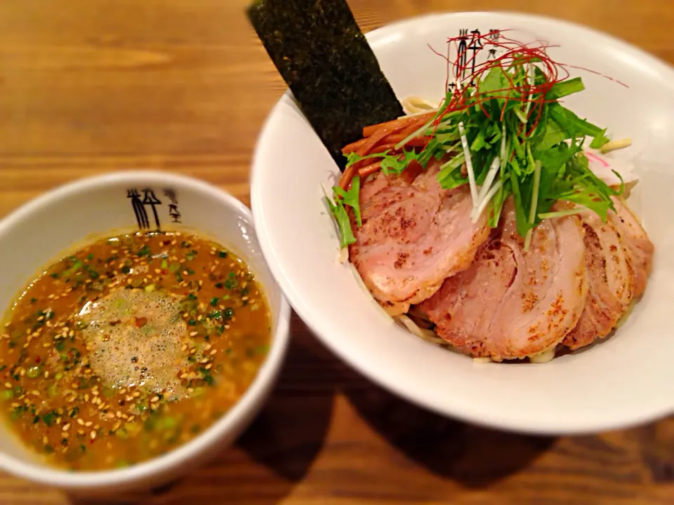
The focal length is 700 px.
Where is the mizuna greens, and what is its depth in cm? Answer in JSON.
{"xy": [496, 144], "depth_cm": 33.5}
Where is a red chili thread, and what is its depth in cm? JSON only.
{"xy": [505, 63], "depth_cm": 36.9}
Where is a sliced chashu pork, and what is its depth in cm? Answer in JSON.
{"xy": [515, 292], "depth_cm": 33.7}
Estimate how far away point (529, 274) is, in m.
0.337
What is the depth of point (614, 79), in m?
0.397
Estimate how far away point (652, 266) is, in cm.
36.5
